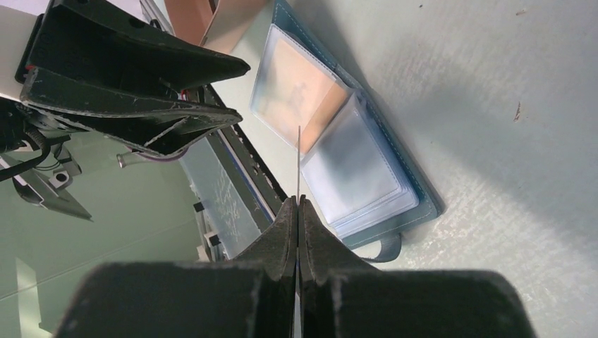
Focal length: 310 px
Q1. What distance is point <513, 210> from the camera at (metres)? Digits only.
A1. 0.124

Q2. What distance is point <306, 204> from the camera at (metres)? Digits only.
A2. 0.128

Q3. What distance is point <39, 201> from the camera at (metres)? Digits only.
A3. 0.721

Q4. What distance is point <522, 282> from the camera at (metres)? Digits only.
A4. 0.131

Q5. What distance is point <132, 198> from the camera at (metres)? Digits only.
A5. 1.523

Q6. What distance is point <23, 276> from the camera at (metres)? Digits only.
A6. 1.390

